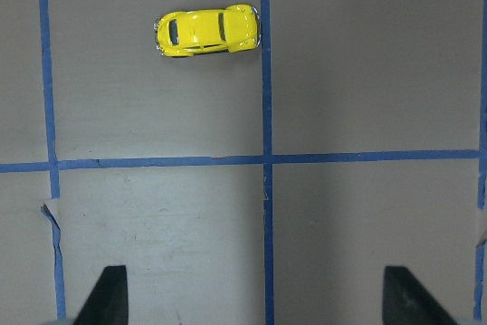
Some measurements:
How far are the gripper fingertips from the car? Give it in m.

~0.307 m

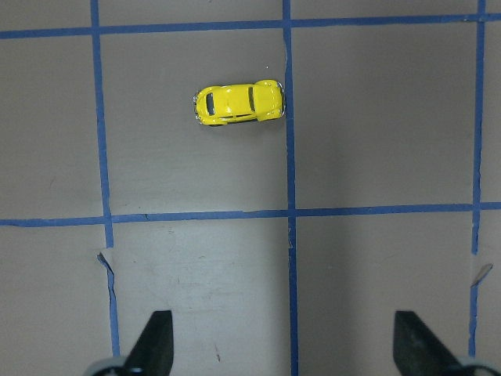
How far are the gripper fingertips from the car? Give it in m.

~0.315 m

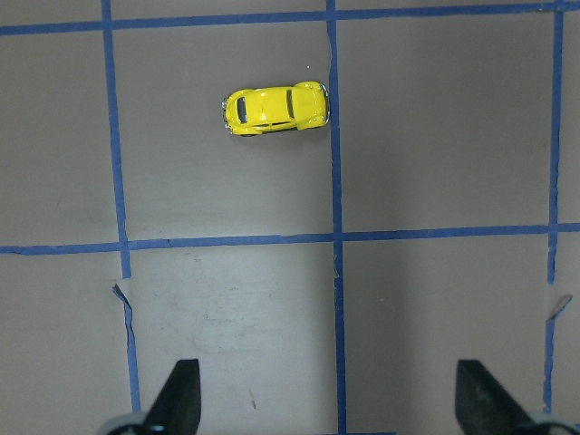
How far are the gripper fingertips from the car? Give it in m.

~0.314 m

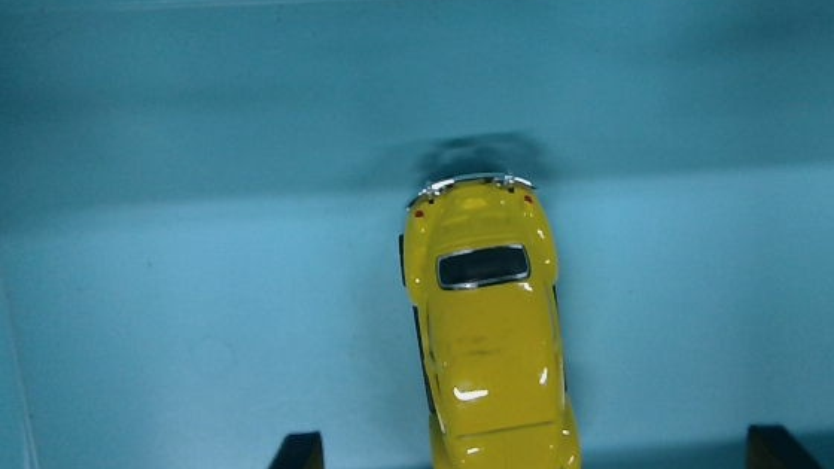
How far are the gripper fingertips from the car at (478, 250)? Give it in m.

~0.054 m

